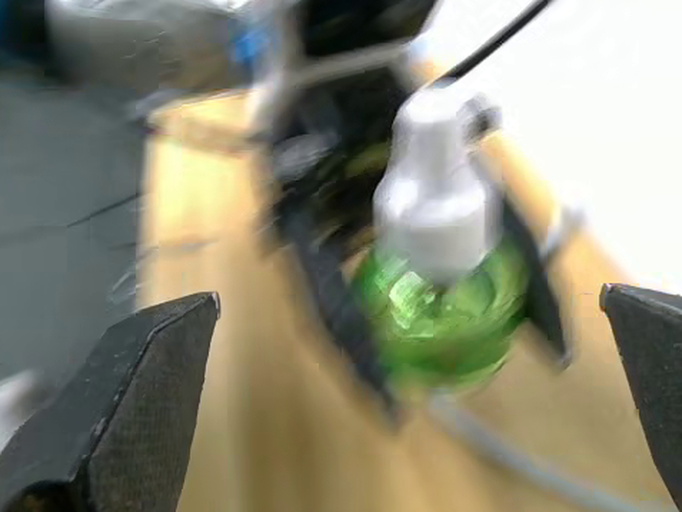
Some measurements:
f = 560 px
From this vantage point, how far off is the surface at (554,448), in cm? around 26.2 centimetres
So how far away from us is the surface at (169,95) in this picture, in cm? around 26.6 centimetres
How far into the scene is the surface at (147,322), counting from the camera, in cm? around 8.1 centimetres
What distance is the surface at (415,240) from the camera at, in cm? around 14.0 centimetres
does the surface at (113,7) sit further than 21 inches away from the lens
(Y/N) N
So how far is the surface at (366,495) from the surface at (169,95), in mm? around 211 millimetres
